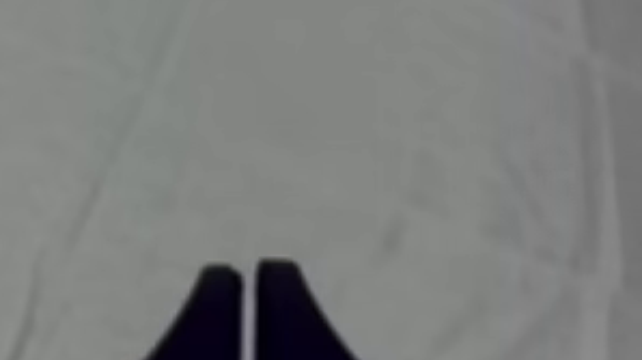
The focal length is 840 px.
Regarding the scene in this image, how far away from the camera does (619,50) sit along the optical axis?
483mm

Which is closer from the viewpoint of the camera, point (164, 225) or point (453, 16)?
point (164, 225)

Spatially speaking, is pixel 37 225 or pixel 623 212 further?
pixel 623 212

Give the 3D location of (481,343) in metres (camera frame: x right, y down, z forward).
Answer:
(0.062, 0.064, 0.318)

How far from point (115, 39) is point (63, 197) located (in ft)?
0.289

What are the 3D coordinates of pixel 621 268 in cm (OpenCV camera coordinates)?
(13.8, 4.2, 36.8)

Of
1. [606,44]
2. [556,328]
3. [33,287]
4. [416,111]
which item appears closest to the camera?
[33,287]

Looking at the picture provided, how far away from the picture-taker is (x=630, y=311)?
351mm

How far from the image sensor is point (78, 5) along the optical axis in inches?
14.35

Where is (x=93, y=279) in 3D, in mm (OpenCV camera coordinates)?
(-79, 36, 286)

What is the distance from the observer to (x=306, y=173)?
1.132 feet

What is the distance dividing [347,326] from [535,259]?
97 millimetres

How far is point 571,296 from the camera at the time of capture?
0.346 metres

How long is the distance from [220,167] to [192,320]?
0.242 meters

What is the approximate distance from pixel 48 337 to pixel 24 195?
0.060 metres

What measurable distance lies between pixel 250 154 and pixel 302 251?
4.9 centimetres

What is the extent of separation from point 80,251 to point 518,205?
0.193 metres

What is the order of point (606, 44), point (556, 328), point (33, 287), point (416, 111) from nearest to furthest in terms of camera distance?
1. point (33, 287)
2. point (556, 328)
3. point (416, 111)
4. point (606, 44)

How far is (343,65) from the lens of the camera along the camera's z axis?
39.4 cm

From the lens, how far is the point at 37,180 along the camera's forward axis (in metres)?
0.305

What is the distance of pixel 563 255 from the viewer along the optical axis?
0.361 metres

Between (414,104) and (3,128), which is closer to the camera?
(3,128)

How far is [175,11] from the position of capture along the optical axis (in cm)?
38.0
